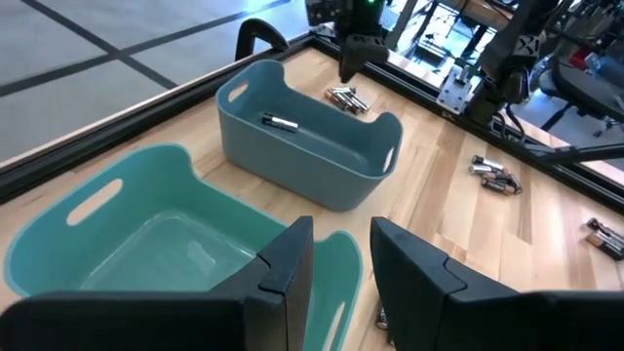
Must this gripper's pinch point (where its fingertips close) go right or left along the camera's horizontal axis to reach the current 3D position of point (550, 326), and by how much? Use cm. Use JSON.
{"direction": "right", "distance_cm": 1.7}

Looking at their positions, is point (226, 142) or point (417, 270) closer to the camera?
point (417, 270)

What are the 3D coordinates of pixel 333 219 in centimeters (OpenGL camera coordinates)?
(2.2, -4.7, -36.4)

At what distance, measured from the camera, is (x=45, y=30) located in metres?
1.821

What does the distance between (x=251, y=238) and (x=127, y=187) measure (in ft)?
0.380

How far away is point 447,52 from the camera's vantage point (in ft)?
9.345

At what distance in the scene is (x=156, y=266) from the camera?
271 millimetres

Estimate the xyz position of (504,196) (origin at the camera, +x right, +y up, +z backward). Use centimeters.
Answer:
(29.9, -2.8, -49.4)

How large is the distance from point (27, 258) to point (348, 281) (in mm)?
215

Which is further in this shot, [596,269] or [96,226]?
[596,269]

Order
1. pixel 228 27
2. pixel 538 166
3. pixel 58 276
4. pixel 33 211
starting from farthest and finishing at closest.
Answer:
1. pixel 228 27
2. pixel 538 166
3. pixel 33 211
4. pixel 58 276

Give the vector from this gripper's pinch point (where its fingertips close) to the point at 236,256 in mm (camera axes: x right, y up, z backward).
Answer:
(-84, -55, -188)

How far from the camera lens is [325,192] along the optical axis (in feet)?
1.137

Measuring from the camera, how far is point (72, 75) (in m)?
1.634

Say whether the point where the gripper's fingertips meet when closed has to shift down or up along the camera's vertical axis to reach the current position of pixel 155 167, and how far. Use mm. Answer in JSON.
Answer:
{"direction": "up", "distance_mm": 29}

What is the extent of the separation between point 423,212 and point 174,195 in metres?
0.303

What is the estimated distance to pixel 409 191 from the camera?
1.432 ft

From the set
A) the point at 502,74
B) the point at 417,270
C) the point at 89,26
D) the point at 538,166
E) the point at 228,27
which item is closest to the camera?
the point at 417,270

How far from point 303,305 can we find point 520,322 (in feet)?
0.186

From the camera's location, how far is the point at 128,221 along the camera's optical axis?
0.277 meters

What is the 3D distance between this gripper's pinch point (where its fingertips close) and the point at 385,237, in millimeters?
24

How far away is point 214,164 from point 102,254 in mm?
149

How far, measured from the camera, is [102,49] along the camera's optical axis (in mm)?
1854

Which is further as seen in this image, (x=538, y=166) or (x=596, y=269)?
(x=538, y=166)

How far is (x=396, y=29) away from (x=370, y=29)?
1.604 meters

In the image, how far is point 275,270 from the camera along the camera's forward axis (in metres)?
0.068

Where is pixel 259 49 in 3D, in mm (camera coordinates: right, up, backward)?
(-102, 241, -585)
